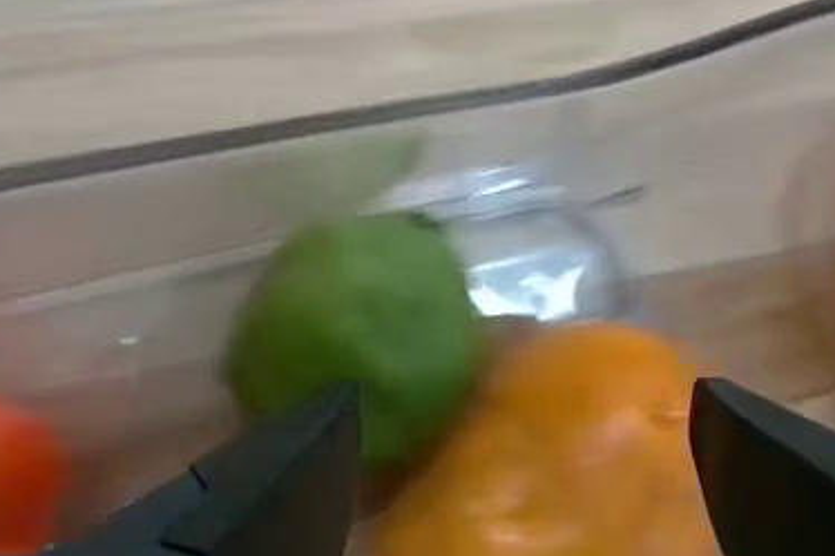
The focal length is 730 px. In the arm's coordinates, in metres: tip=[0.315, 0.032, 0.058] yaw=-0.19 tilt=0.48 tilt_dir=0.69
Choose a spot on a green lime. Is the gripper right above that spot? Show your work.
Green lime: at (356, 331)
Where the gripper would land: (491, 400)
Gap right in the picture ≈ -0.024 m
Gap up in the picture ≈ 0.013 m
Picture right, in the arm's axes = (cos(yaw), sin(yaw)) = (cos(-0.19), sin(-0.19)) = (0.982, -0.189)
Picture up, in the arm's axes = (-sin(yaw), cos(yaw)) = (0.189, 0.982)
Move = gap right × picture right + gap up × picture up = -0.024 × (0.982, -0.189) + 0.013 × (0.189, 0.982) = (-0.021, 0.017) m
New position = tip + move = (0.315, 0.032) + (-0.021, 0.017) = (0.294, 0.049) m
Length of the move = √((-0.021)² + 0.017²) = 0.027 m
Lined up (within 0.02 m)? 0.027 ≥ 0.02, so no
